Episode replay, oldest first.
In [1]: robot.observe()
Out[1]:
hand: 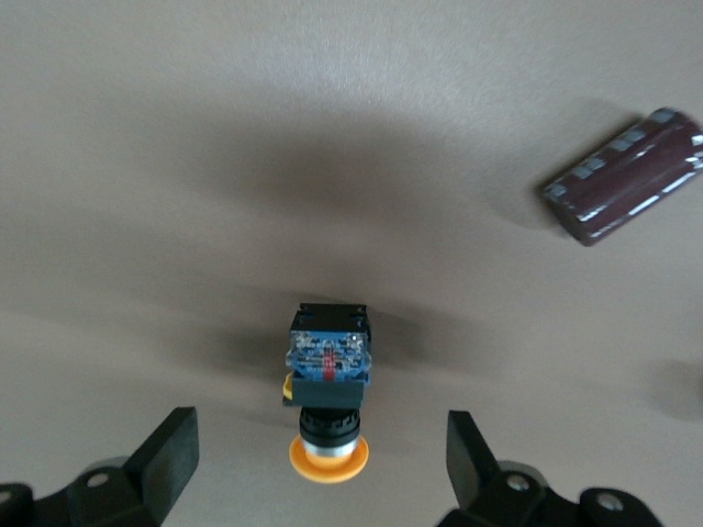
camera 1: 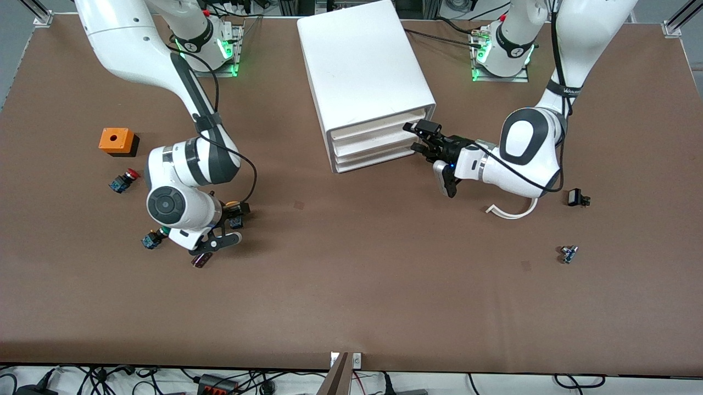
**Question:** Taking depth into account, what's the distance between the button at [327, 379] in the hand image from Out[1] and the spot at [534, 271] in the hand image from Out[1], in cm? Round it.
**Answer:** Straight line: 11 cm.

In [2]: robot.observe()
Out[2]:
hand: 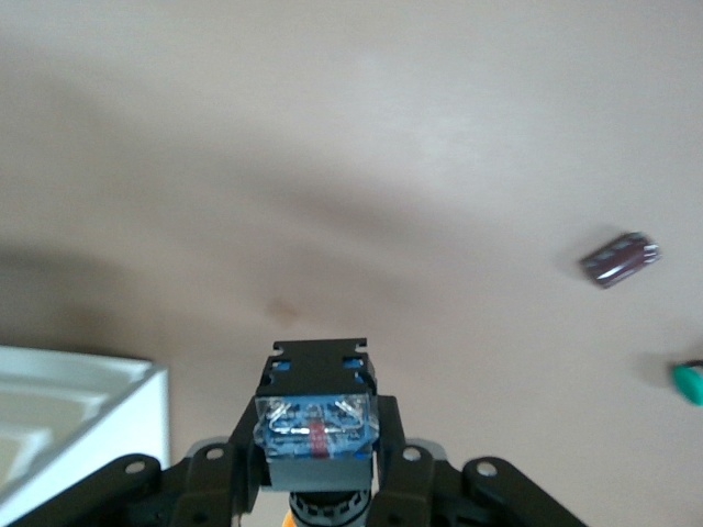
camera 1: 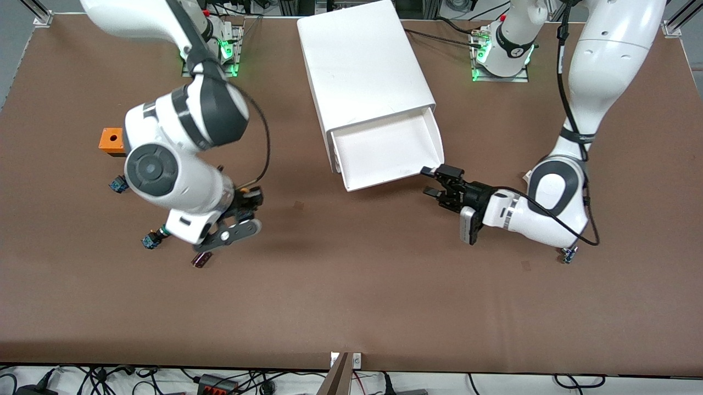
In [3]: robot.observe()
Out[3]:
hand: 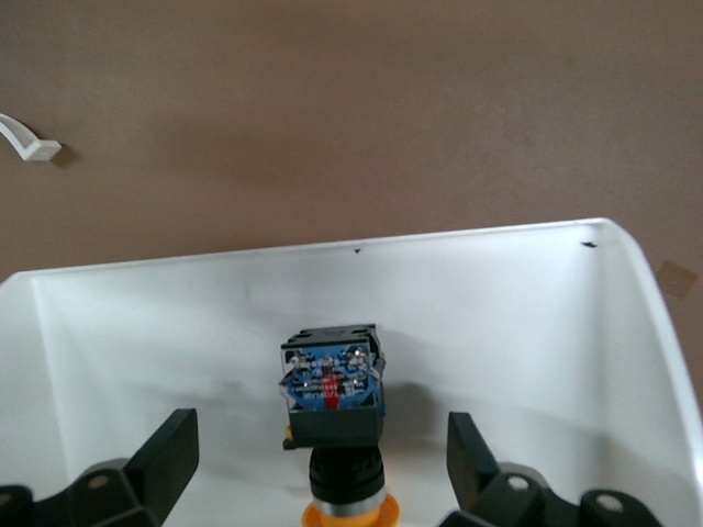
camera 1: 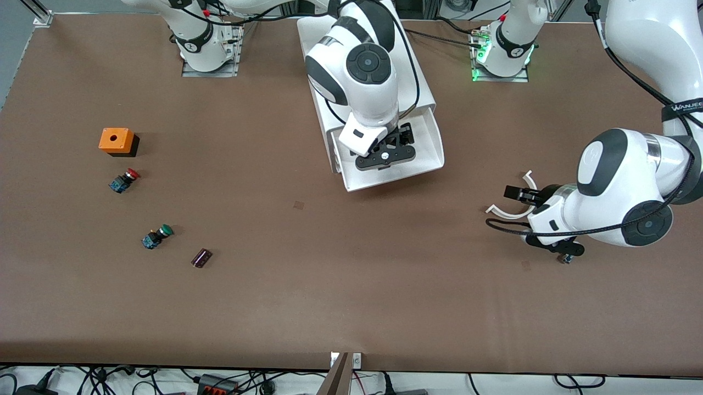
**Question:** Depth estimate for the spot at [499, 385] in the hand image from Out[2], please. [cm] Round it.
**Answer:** The spot at [499, 385] in the hand image from Out[2] sits about 43 cm away.

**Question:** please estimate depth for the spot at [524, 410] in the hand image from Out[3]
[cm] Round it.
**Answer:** It's 19 cm away.

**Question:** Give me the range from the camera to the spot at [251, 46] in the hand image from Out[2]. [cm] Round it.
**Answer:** Maybe 37 cm.

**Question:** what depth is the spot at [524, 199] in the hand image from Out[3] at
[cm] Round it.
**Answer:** Somewhere near 36 cm.

